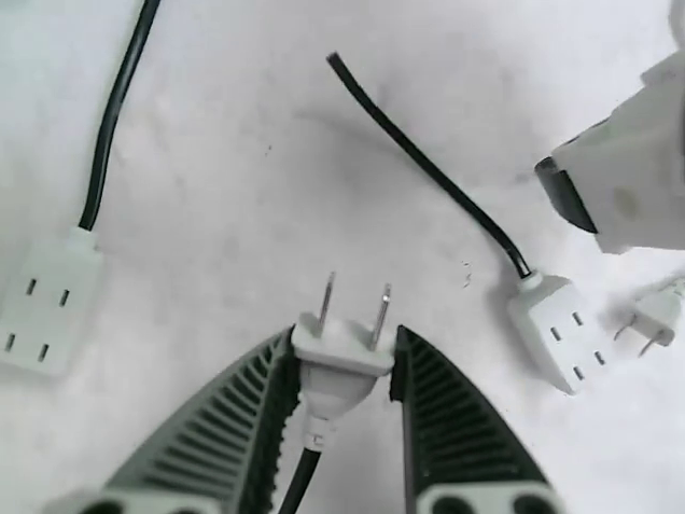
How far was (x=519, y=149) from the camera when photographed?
22.0 cm

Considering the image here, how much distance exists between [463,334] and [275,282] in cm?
9.1

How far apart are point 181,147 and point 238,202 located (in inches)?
1.22

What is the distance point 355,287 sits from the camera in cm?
22.2

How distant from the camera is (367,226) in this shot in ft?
0.724

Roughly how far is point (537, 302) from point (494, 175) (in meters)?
0.059

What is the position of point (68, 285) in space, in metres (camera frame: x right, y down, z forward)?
(-0.110, 0.011, 0.195)

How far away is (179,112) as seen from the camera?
19.1 centimetres

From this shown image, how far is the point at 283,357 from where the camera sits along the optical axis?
11.5 cm

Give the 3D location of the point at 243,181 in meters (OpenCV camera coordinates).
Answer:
(-0.040, -0.031, 0.199)

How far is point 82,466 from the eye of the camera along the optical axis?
0.686 ft

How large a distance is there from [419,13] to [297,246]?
4.24 inches

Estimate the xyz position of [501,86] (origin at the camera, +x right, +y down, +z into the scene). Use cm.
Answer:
(6.9, -7.4, 21.3)

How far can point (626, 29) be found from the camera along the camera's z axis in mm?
212

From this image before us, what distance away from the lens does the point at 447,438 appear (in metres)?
0.092

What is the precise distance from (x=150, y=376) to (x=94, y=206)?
0.074m

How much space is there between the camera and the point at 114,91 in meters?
0.186

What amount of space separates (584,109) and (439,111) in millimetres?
66
